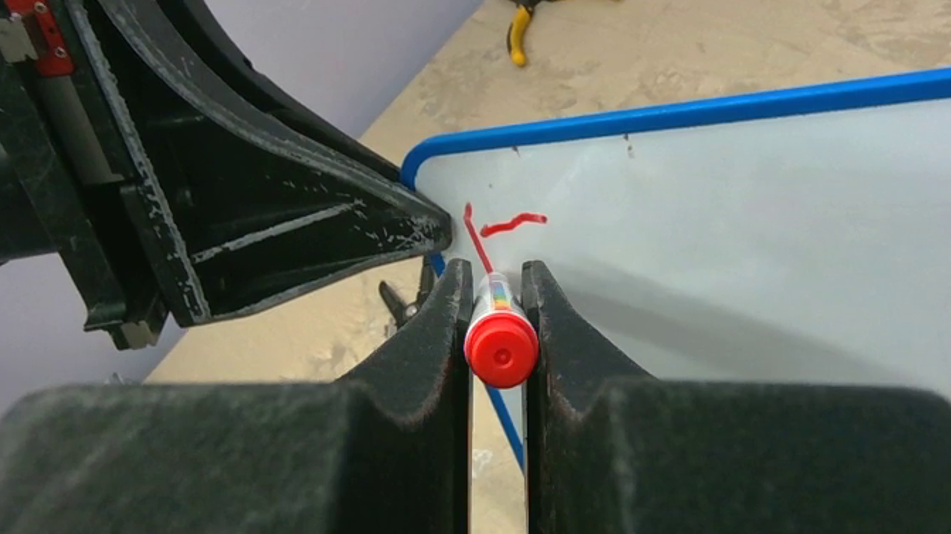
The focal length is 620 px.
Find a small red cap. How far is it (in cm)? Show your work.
Pixel: (501, 340)
Endpoints: (501, 313), (501, 387)
Size in pixels = 387 - 313 = 74 px
Physical size ~ 1.1 cm
Depth = focal length * physical size / size in pixels = 620 * 1.1 / 74 = 9.2 cm
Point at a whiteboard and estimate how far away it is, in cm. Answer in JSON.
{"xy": [831, 234], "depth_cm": 14.9}
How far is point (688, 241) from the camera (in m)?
0.168
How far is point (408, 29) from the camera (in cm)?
63.1
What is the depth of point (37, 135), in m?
0.143
